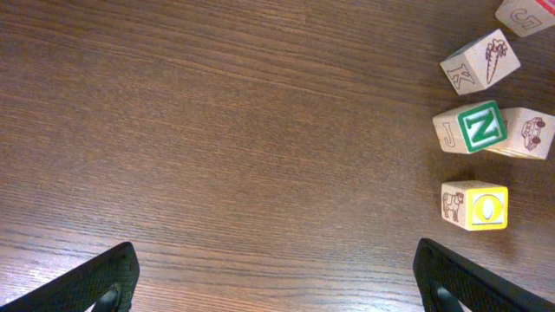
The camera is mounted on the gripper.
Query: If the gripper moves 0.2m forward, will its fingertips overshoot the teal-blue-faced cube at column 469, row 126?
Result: yes
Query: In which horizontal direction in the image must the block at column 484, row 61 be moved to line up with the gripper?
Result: left
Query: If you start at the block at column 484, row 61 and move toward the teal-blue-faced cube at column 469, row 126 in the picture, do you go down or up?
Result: down
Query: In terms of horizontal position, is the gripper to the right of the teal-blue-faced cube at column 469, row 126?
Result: no
